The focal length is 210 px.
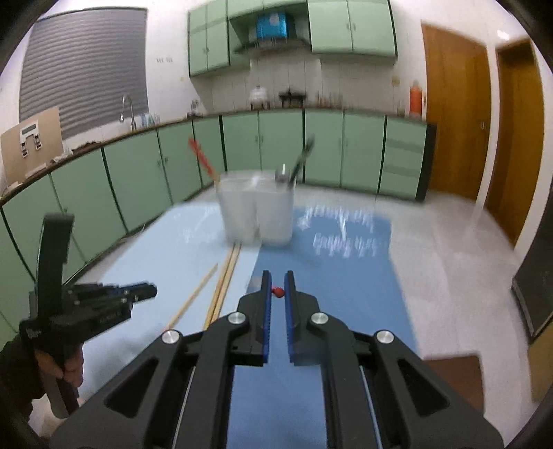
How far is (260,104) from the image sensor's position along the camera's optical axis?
2.02 m

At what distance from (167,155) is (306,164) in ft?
4.17

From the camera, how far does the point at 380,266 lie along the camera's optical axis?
350 mm

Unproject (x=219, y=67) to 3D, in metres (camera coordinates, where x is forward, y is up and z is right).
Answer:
(1.814, 1.777, -0.653)

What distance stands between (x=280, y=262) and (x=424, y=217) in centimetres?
166.2

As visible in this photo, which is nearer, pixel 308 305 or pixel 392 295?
pixel 308 305

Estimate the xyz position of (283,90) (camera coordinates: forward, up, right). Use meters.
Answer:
(2.117, 1.588, 0.064)

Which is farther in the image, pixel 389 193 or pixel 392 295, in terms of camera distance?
pixel 389 193

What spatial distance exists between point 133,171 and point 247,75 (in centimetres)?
186.6

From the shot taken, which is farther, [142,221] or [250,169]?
[250,169]

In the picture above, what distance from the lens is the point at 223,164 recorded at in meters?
2.30

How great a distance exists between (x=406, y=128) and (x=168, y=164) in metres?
2.02

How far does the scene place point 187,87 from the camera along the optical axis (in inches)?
80.61

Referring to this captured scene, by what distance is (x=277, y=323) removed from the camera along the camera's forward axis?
0.27 m

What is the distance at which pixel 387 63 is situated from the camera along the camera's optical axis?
1395 millimetres

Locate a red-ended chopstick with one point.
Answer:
(277, 292)

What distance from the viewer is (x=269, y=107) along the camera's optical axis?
2.08m

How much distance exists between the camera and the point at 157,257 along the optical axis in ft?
1.29
